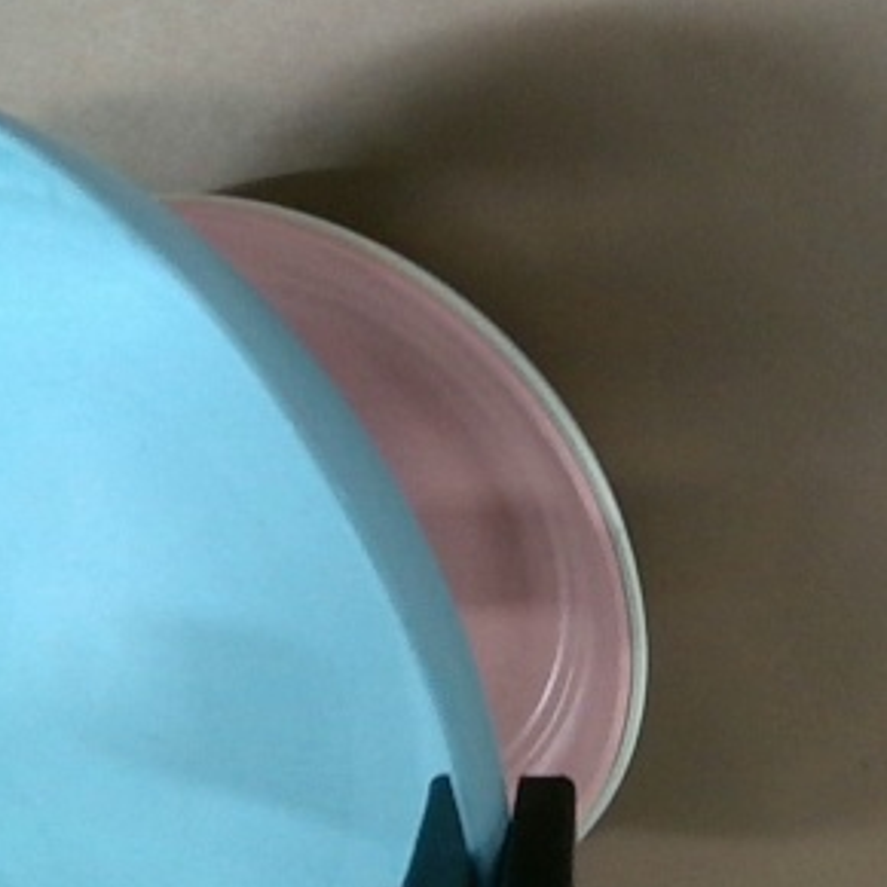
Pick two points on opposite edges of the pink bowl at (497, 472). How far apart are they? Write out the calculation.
True size: about 13.8 cm
Opposite edges: (314, 217), (631, 755)
Size in pixels = sqrt((631 - 314)^2 + (755 - 217)^2) = 624 px
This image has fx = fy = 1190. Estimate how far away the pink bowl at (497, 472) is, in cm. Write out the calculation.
Distance = focal length * true size / size in pixels = 1190 * 13.8 / 624 = 26.3 cm
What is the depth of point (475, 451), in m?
0.258
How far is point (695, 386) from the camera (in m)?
0.264
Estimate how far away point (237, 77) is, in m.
0.271
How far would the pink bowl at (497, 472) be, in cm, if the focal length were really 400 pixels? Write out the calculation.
Distance = focal length * true size / size in pixels = 400 * 13.8 / 624 = 8.8 cm
